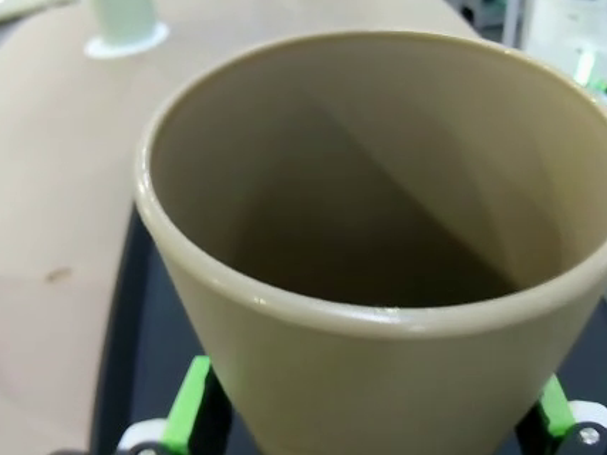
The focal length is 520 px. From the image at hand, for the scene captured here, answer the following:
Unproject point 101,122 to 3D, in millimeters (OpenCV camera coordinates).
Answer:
(-169, -85, 405)

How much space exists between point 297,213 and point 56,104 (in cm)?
40.2

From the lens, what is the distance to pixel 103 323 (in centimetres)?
25.4

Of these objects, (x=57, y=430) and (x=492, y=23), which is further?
(x=492, y=23)

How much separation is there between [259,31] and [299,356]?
0.519 meters

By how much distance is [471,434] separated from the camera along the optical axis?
0.076m

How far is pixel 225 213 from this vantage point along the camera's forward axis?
0.368 ft

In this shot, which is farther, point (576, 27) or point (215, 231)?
point (576, 27)

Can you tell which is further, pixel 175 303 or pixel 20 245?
pixel 20 245

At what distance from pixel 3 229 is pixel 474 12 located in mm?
2789

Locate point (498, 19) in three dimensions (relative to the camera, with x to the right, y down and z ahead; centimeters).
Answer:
(113.4, -120.4, 270.7)

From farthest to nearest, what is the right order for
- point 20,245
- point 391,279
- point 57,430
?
point 20,245
point 57,430
point 391,279

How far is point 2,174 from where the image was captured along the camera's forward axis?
36.1 cm

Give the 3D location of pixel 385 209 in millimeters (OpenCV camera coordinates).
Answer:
(22, -5, 136)

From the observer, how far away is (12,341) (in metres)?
0.245

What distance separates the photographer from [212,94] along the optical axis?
9.3 cm

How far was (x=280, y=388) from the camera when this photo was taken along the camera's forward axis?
0.070 m

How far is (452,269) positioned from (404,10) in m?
0.494

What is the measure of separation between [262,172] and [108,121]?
33.6cm

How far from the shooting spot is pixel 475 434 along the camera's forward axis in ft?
0.251

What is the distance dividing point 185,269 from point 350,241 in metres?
0.082

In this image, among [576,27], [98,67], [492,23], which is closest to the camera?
[98,67]

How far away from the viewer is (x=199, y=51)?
0.498m
